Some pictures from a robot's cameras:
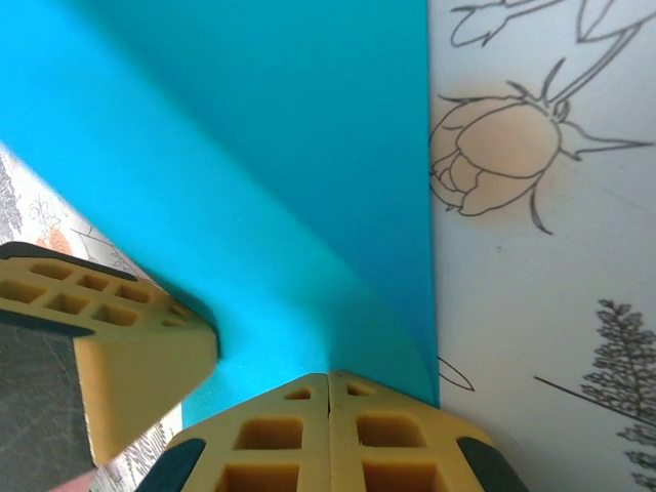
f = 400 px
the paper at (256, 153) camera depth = 0.088 meters.
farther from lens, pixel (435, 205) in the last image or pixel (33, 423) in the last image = Pixel (33, 423) in the last image.
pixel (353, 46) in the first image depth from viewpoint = 0.065 meters.
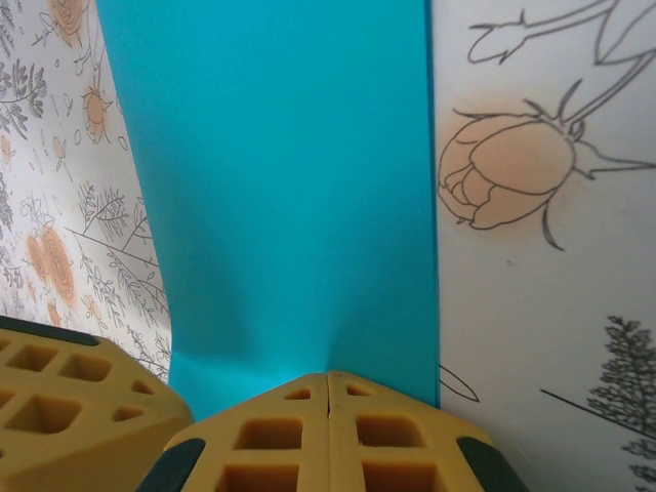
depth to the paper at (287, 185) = 0.085 meters.
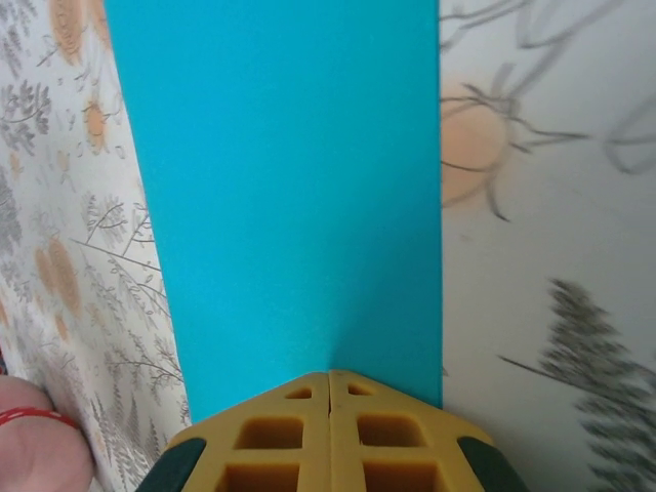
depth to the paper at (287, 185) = 0.086 meters.
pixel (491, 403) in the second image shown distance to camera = 0.068 meters.
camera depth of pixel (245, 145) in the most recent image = 0.092 meters.
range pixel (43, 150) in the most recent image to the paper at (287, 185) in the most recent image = 0.177 meters.
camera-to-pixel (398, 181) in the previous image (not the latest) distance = 0.068 meters.
